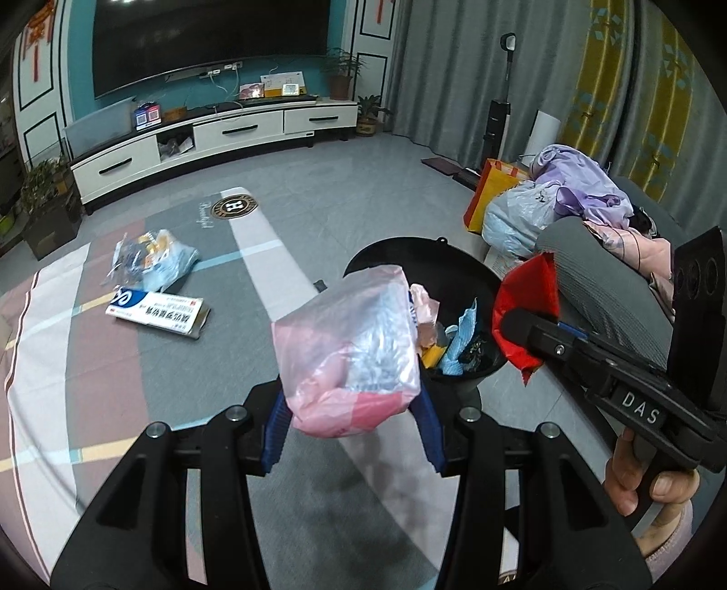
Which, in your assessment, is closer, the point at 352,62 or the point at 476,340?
the point at 476,340

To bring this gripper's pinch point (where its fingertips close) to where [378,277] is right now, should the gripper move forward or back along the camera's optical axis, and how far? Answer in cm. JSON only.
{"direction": "back", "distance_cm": 2.0}

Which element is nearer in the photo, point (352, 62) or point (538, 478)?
point (538, 478)

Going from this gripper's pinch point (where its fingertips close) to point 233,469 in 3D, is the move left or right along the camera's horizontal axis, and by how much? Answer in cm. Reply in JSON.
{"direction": "left", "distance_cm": 2.9}

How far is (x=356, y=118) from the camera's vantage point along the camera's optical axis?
1.890m

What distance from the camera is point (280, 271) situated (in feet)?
1.091

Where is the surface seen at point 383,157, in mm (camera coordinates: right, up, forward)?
(224, 952, 1823)

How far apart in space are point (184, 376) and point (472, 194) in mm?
1763

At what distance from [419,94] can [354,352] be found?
2585 mm

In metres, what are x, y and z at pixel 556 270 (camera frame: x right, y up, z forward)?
(0.497, 0.050, 0.545)

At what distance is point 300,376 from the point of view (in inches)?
3.26

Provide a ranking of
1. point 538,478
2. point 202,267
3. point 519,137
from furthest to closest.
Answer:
point 519,137 > point 202,267 > point 538,478

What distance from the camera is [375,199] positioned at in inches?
53.32

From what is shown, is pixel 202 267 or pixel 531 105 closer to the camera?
pixel 202 267

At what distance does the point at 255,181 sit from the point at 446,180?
120.3 centimetres

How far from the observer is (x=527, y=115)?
128.8 centimetres

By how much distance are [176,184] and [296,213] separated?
0.888m

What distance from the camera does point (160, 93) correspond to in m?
1.133

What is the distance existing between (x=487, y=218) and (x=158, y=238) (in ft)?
3.281

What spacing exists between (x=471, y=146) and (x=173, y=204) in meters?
2.053

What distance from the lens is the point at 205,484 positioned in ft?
0.153

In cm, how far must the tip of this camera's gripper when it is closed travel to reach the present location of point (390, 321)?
4.6

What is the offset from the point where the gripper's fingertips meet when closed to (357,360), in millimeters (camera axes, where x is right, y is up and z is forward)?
(2, 13, -45)

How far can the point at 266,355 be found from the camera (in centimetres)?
25.3

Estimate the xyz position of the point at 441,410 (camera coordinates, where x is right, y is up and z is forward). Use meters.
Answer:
(0.028, -0.038, 0.080)

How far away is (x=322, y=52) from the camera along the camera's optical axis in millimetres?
1505

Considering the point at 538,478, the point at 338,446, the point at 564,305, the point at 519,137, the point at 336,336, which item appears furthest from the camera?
the point at 519,137
